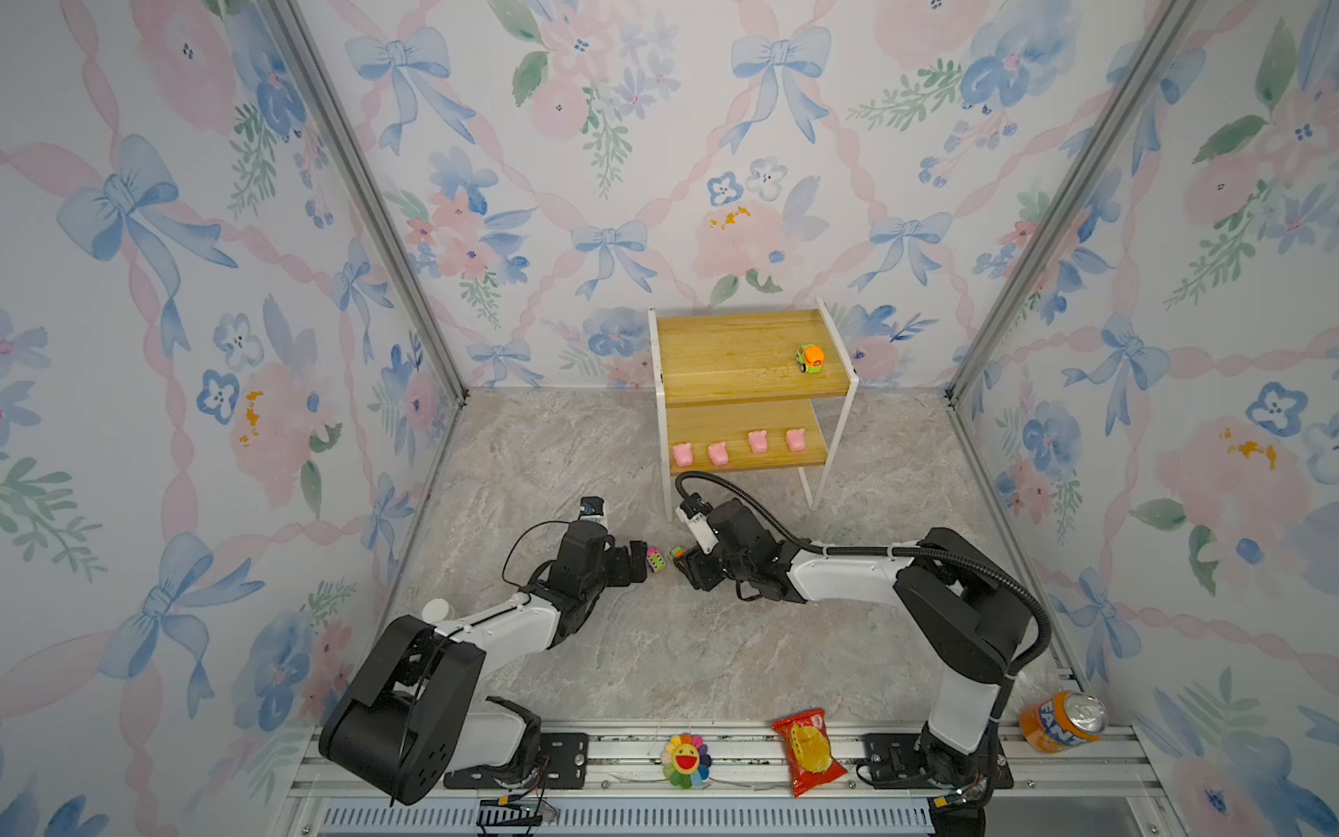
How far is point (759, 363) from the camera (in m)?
0.80
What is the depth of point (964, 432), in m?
1.19
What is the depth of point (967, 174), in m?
0.88
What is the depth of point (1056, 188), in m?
0.89
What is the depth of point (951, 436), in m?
1.15
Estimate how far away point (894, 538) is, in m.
0.99
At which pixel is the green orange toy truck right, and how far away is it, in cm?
(810, 357), 76.7 cm
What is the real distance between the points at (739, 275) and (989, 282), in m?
0.50
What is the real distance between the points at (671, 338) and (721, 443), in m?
0.20
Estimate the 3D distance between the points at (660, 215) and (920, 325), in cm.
59.8
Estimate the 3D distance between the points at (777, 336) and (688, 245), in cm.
28.4
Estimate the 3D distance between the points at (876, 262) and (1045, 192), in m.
0.28
